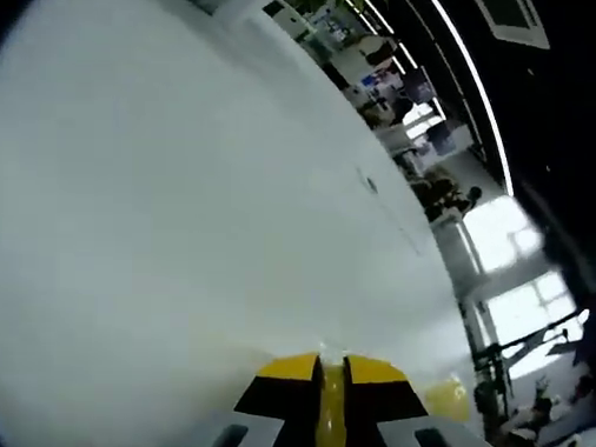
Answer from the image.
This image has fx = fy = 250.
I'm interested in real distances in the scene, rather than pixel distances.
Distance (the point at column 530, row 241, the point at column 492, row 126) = 8 ft
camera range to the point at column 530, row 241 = 11 ft
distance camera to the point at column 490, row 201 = 14 ft
